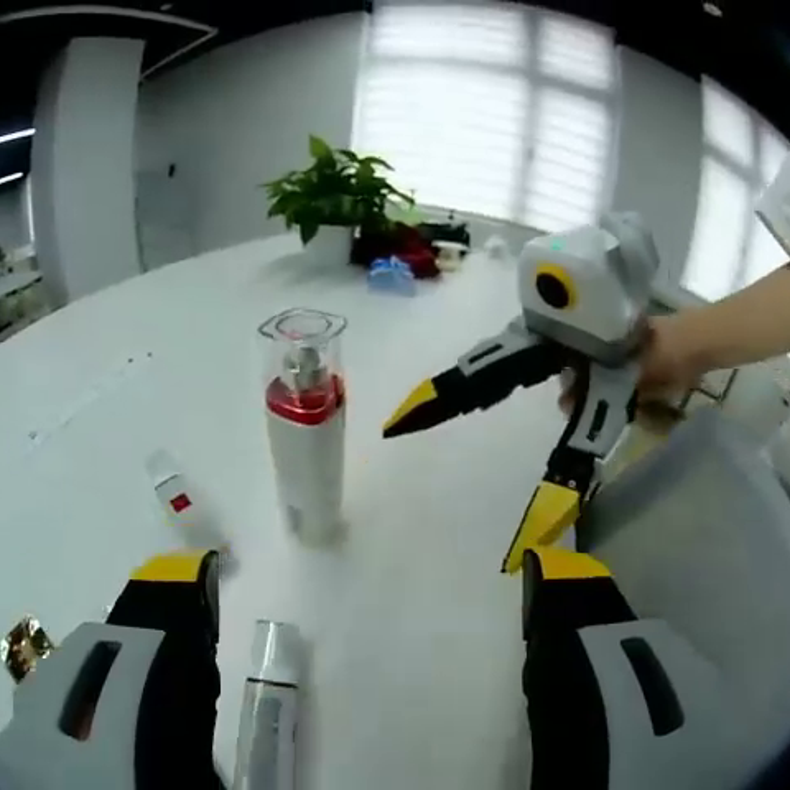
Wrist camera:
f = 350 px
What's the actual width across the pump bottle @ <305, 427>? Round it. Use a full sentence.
A grasp on the pump bottle @ <305, 427> requires a jaw opening of about 0.04 meters.
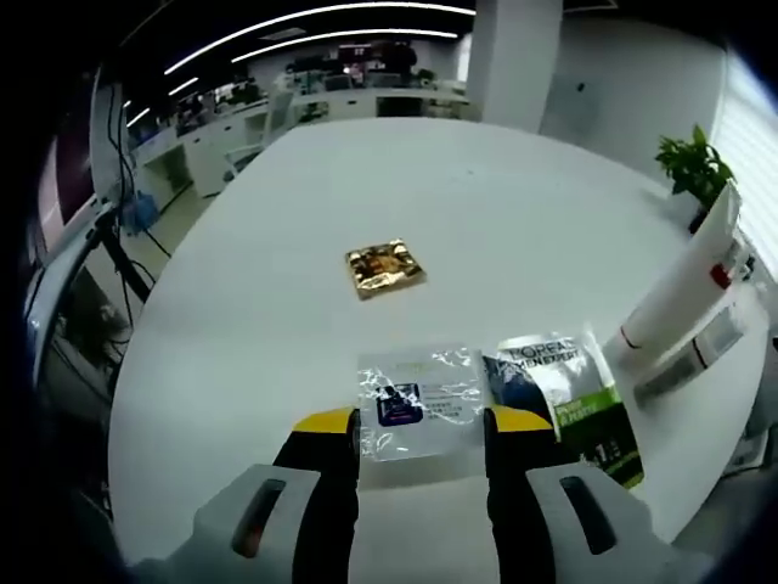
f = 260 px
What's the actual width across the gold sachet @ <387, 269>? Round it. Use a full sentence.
A grasp on the gold sachet @ <387, 269> requires a jaw opening of about 0.06 meters.
